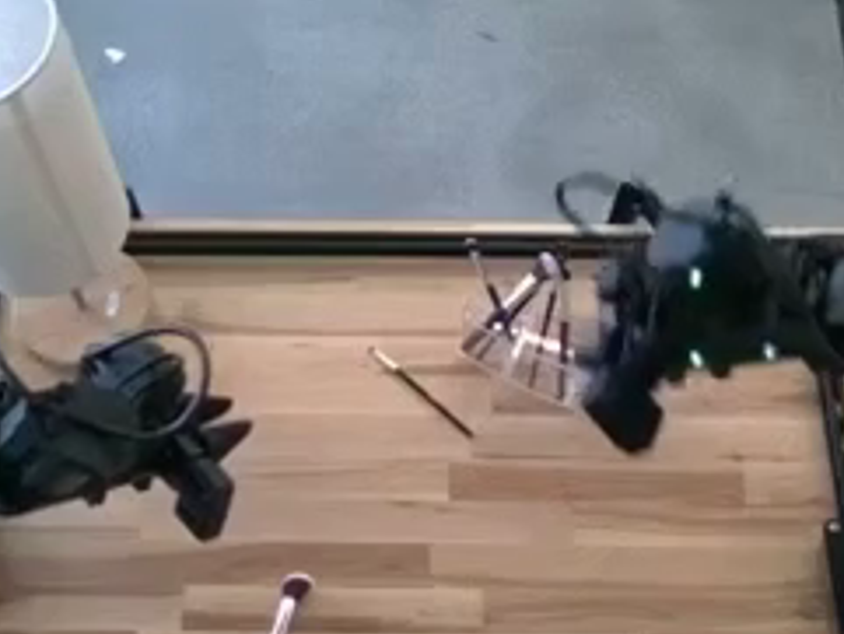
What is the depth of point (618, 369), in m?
0.82
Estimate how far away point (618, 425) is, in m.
0.82
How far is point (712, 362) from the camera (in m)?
0.81
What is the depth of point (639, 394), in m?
0.83
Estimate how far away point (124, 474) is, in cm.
79.6
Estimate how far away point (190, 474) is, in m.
0.78
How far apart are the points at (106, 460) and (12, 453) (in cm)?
6.9
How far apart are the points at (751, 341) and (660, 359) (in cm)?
7.7
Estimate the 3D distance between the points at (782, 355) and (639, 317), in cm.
10.2
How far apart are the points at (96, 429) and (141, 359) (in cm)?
8.8
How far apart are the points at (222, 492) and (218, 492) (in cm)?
0.3
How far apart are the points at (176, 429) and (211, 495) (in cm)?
12.3
